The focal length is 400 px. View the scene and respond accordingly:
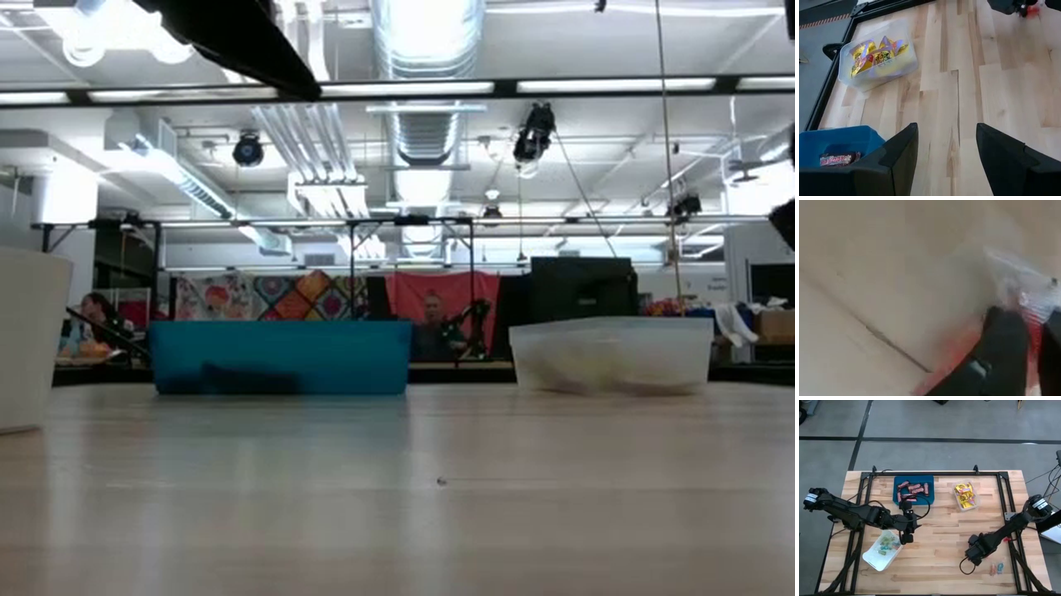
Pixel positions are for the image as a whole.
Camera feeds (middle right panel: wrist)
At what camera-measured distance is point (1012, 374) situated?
6.8cm

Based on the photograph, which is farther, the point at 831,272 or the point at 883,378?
the point at 883,378

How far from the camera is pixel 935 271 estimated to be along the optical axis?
0.347 feet

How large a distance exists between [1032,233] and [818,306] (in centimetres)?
6.1

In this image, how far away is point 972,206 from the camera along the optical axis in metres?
0.10

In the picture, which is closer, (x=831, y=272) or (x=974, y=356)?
(x=974, y=356)

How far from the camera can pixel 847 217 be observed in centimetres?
9.9

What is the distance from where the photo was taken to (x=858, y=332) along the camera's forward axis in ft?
0.39

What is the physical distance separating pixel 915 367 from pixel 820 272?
0.04 metres

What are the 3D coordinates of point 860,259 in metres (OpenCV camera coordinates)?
(-0.017, -0.010, 0.105)

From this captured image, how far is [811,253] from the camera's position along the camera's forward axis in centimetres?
10.5

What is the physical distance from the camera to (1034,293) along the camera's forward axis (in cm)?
10.5

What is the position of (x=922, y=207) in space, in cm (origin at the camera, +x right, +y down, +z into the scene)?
(-0.2, -2.2, 9.6)

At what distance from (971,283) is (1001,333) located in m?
0.02

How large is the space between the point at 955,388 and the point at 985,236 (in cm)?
4.6

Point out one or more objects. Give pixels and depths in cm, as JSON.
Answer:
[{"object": "red-wrapped sweet", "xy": [1024, 295], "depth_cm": 10.4}]

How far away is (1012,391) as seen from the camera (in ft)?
0.21
